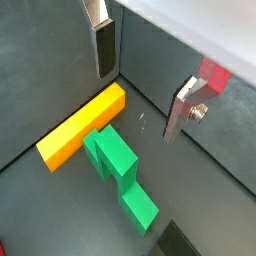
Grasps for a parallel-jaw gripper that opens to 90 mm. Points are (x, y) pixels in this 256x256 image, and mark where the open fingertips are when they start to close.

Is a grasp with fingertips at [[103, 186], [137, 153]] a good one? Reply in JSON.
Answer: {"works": true}

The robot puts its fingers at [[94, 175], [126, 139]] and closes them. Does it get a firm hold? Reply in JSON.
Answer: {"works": true}

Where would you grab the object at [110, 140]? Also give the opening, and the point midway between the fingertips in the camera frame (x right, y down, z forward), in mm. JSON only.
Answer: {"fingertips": [[98, 186], [134, 145]], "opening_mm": 76, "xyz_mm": [-11, 41, 242]}

